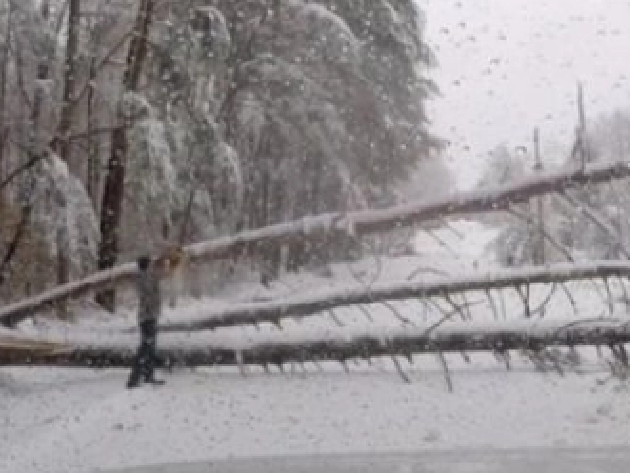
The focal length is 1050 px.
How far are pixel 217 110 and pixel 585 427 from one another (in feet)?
19.4

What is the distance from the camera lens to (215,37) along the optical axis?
11.7 m

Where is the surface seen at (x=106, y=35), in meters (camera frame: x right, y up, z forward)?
(-2.81, 2.73, 14.60)

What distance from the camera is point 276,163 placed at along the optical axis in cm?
1165

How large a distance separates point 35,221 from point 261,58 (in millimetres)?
4296

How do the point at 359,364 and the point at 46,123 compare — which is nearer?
the point at 359,364

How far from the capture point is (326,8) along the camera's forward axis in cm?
1098

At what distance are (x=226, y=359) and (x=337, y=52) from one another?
10.9 feet

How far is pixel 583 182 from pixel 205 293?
402cm

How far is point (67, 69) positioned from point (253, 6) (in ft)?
13.8

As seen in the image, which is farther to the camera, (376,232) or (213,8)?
(213,8)

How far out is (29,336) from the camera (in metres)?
10.4

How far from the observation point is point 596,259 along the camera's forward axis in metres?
8.45

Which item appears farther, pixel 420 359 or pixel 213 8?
pixel 213 8

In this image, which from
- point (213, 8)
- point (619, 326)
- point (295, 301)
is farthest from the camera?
point (213, 8)

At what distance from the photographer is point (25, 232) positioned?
1398 cm

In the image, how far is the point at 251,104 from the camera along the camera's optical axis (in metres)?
11.6

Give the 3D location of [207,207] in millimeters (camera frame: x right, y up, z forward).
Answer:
(-1204, 330, 12151)

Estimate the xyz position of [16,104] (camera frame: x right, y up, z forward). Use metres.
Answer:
(-4.48, 2.01, 16.44)

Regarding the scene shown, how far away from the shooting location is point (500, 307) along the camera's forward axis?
8.93m

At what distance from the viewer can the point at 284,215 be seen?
11.3m

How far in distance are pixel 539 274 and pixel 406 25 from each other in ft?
10.9

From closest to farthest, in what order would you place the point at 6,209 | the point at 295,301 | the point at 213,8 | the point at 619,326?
the point at 619,326 < the point at 295,301 < the point at 213,8 < the point at 6,209
